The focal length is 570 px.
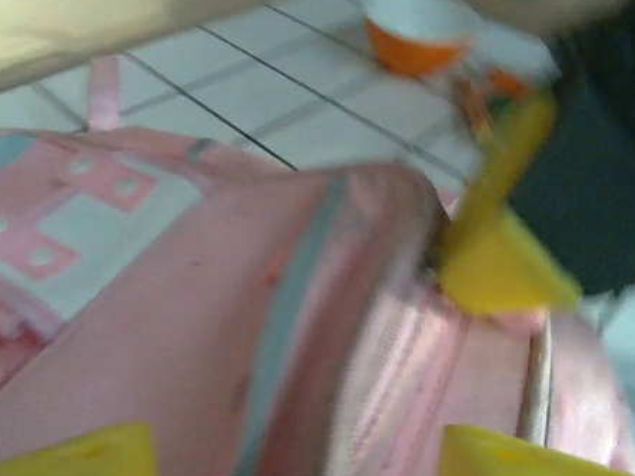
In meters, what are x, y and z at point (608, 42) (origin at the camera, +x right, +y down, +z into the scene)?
(0.072, -0.049, 0.144)

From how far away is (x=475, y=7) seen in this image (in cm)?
75.9

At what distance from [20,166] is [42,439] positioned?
6.74 inches

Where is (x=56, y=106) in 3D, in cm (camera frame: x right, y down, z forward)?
(-23.5, -11.8, 49.6)

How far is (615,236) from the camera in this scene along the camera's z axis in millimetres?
147

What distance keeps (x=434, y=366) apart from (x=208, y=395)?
0.271 ft

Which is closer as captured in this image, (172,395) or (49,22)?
(172,395)

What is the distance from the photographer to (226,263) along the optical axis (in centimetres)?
25.6

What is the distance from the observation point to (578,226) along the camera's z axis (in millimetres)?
148

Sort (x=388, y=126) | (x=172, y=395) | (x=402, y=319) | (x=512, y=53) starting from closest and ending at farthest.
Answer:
1. (x=402, y=319)
2. (x=172, y=395)
3. (x=388, y=126)
4. (x=512, y=53)

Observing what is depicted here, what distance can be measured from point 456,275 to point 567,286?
1.23 inches

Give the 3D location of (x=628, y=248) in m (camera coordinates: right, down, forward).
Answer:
(0.079, 0.003, 0.148)

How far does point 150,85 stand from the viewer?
537 mm

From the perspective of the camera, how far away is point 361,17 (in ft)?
2.27

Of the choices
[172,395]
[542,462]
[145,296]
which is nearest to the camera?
[542,462]

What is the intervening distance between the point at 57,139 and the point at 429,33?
424 mm

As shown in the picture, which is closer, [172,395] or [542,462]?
[542,462]

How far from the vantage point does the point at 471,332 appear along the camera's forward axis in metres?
0.19

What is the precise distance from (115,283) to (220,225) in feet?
0.19

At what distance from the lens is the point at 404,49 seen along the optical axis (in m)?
0.55

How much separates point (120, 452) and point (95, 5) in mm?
590

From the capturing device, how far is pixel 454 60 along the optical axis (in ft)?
1.87

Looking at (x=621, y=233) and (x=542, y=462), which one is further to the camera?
(x=621, y=233)
